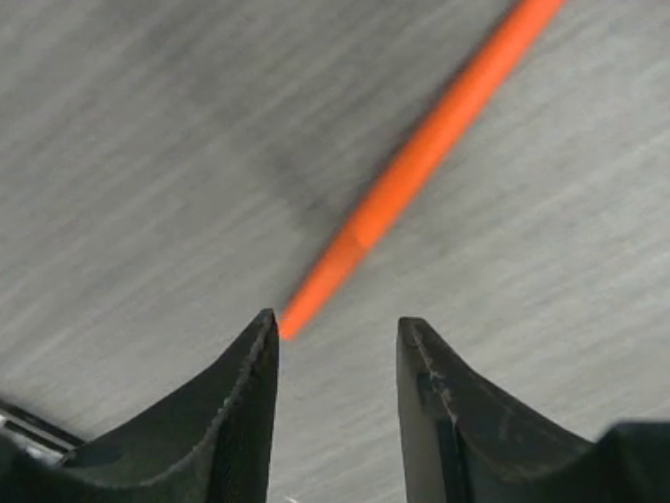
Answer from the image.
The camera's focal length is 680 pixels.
What is the distance between the camera and point (188, 278)?
Options: 0.103 meters | 0.058 meters | 0.181 meters

0.181 meters

Which one is closer to the lens, point (502, 353) or point (596, 126), in this image?
Options: point (596, 126) | point (502, 353)

point (596, 126)

Checking: how far is point (124, 248) from my camera right now?
Options: 0.374 meters | 0.177 meters | 0.040 meters | 0.084 meters

0.177 meters

